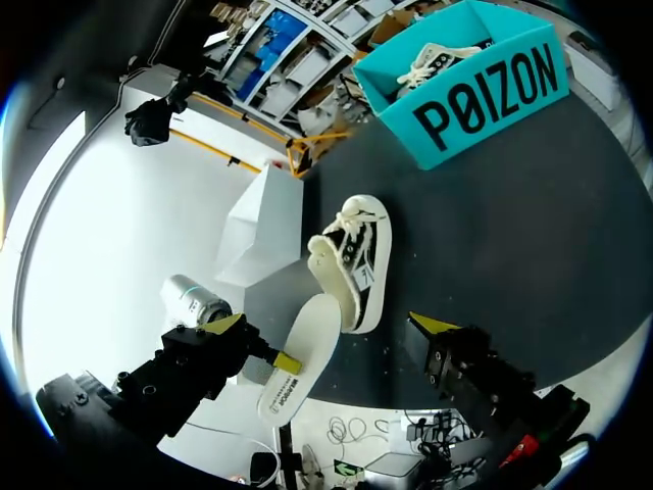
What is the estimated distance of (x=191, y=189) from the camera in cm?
158.1

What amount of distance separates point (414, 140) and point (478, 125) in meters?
0.121

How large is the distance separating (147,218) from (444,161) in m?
1.851

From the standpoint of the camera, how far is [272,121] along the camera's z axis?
213.7 centimetres

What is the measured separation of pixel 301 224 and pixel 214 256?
4.127 ft

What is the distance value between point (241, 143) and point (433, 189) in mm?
2256

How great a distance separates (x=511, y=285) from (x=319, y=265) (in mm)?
303

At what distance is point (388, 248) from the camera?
0.371 m

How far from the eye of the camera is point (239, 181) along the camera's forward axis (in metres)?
1.960

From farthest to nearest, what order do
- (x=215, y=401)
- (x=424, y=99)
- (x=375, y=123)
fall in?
(x=215, y=401) → (x=375, y=123) → (x=424, y=99)

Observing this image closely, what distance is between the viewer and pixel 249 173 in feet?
6.814

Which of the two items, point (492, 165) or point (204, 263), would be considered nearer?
point (492, 165)

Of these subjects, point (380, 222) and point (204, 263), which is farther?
point (204, 263)

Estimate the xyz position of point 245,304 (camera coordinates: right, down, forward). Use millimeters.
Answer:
(-325, 244, 779)

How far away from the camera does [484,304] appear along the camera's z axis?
223 millimetres

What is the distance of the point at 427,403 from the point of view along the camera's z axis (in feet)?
0.734

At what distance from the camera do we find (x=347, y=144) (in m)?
0.594

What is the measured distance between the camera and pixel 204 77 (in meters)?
1.336

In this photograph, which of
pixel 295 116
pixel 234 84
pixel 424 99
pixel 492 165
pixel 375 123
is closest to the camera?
pixel 424 99

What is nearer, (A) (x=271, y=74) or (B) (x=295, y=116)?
(A) (x=271, y=74)

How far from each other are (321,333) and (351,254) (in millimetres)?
130

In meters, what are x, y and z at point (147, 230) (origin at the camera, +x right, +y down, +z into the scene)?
(-1.377, -0.094, 1.215)

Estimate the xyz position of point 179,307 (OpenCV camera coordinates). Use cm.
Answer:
(-32.0, 14.0, 36.8)
